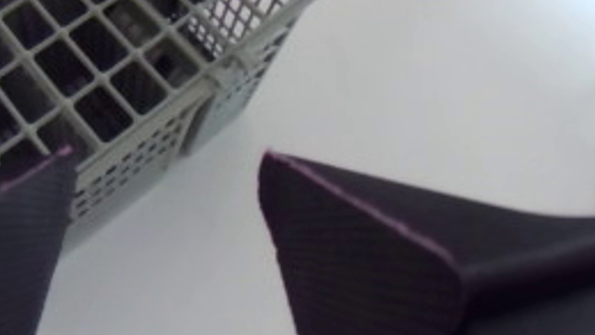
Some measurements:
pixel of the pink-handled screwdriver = no pink-handled screwdriver in this image
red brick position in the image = no red brick visible
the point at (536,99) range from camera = 0.382 metres
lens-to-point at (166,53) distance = 0.168 metres
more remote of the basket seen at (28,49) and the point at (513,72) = the point at (513,72)
